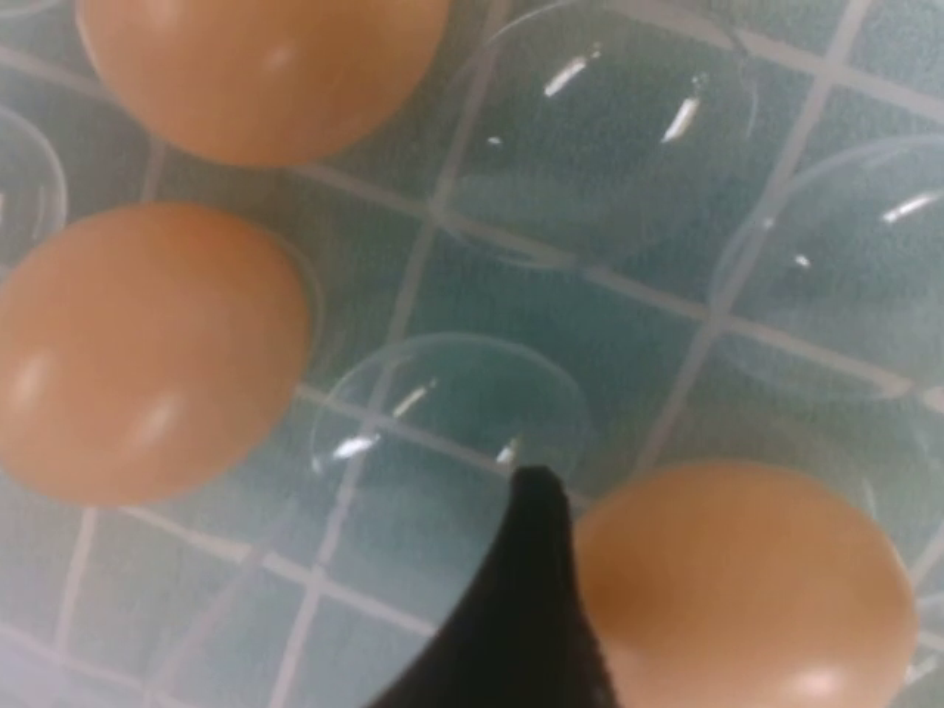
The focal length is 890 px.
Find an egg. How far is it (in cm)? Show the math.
Location: (155, 323)
Edge pixels: (156, 204), (156, 499)
Span in the image = 499 − 204 = 295 px
True span ≈ 4.4 cm
Depth = focal length × true span / span in the image = 890 × 4.4 / 295 = 13.3 cm
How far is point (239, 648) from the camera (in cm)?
18.7
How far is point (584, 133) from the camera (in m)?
0.137
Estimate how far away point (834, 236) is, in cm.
13.5
